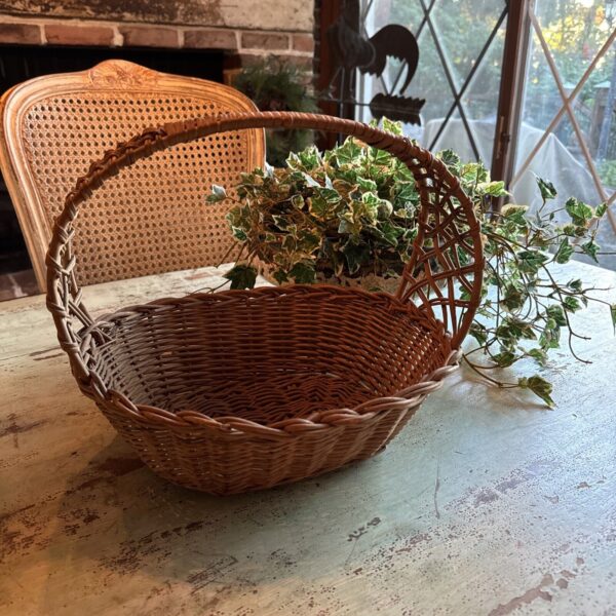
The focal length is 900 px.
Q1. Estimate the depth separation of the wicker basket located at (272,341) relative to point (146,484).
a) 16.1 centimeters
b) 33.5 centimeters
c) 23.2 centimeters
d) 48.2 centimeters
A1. a

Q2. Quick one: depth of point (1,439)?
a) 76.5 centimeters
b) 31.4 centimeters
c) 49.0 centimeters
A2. a

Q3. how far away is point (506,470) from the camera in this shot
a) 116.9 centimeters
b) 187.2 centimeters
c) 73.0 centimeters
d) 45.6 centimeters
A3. c

